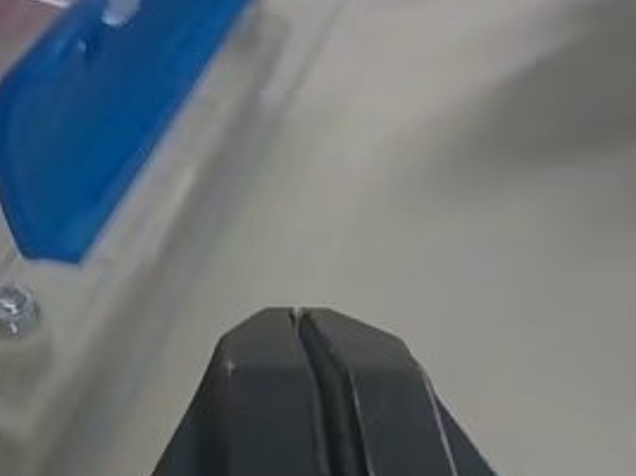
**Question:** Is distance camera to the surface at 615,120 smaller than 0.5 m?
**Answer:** yes

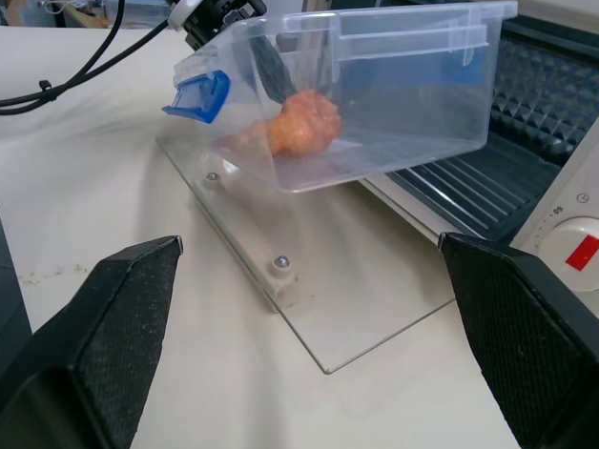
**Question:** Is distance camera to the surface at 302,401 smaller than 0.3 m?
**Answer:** yes

